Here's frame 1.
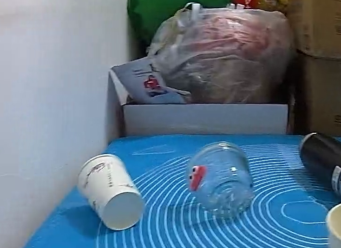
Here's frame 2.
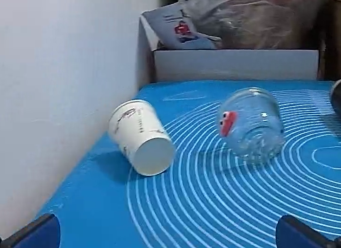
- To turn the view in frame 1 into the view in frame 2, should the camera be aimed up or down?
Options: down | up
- down
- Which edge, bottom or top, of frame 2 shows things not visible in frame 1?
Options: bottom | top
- bottom
